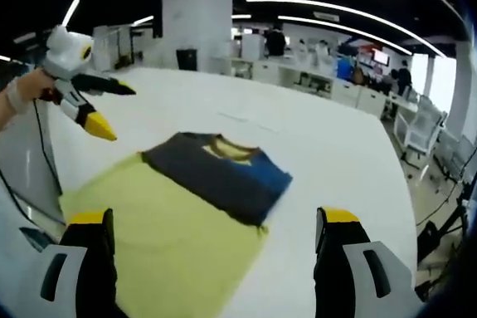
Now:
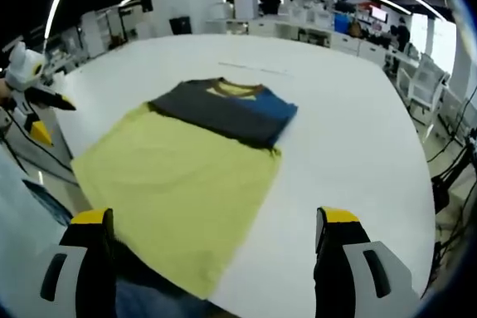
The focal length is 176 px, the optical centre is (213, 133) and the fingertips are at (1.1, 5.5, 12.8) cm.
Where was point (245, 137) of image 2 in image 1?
[234, 209]
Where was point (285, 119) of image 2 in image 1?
[278, 192]
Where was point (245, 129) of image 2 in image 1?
[236, 200]
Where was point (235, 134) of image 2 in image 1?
[224, 204]
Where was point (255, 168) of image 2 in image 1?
[241, 245]
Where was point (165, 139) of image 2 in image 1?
[154, 199]
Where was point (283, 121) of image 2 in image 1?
[275, 195]
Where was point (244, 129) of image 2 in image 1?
[234, 200]
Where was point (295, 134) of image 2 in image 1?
[287, 207]
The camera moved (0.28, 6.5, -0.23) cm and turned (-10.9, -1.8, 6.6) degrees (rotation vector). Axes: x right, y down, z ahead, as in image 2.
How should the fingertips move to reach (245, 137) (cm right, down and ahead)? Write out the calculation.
Match in image 1: (234, 209)
Lens distortion: too large to triangulate
Depth ≈ 30.1 cm
Right of the camera = (x - centre x) × depth / focal length = (245 - 213) × 30.1 / 176 = 5.5 cm
Down from the camera = (y - centre y) × depth / focal length = (137 - 133) × 30.1 / 176 = 0.7 cm
Offset = (right, down, depth) - fingertips = (5.5, 0.7, 30.1) - (1.1, 5.5, 12.8) = (4.4, -4.8, 17.3) cm
Between the fingers? no
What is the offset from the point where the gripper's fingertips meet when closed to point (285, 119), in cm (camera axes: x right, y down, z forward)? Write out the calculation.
Match in image 1: (278, 192)
Lens distortion: too large to triangulate
Depth ≈ 32.4 cm
Right of the camera ≈ 14.0 cm
Down from the camera ≈ -2.7 cm
Offset = (right, down, depth) - fingertips = (14.0, -2.7, 32.4) - (1.1, 5.5, 12.8) = (12.9, -8.2, 19.6) cm
Between the fingers? no
